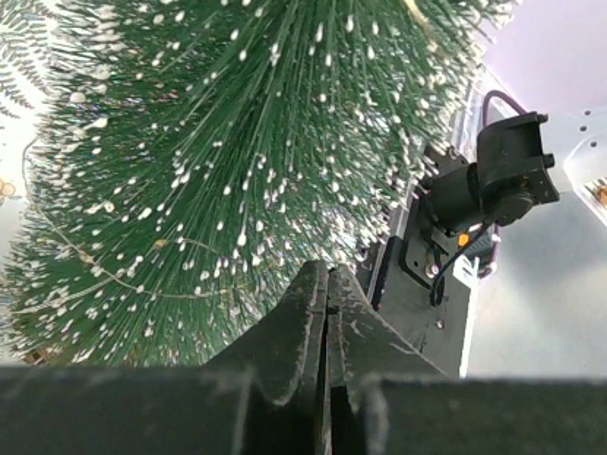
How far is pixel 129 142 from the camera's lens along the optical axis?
0.489ft

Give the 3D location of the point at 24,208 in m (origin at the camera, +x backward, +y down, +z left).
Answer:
(-0.364, -0.012, 0.174)

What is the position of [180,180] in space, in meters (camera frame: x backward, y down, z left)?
(-0.148, -0.012, 0.031)

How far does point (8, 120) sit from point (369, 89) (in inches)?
12.78

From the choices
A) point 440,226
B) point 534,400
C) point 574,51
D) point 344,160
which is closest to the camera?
point 534,400

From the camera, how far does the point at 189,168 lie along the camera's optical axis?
0.146 meters

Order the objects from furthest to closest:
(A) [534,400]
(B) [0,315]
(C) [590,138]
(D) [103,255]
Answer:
1. (C) [590,138]
2. (B) [0,315]
3. (D) [103,255]
4. (A) [534,400]

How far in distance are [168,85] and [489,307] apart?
574 mm

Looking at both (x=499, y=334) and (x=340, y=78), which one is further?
(x=499, y=334)

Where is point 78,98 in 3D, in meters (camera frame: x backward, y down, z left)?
(-0.145, -0.033, 0.057)

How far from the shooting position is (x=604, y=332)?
800mm

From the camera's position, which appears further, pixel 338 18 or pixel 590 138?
pixel 590 138

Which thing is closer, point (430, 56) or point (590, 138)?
point (430, 56)

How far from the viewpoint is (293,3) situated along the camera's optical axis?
11.4 cm

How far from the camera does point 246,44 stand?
122 mm

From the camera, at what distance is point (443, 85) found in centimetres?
12.9

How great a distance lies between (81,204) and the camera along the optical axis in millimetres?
165

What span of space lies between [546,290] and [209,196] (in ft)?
2.246

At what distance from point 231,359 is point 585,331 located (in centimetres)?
79.9

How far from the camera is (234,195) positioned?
147 mm

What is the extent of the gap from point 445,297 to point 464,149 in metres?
0.213

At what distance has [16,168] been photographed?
1.213 ft
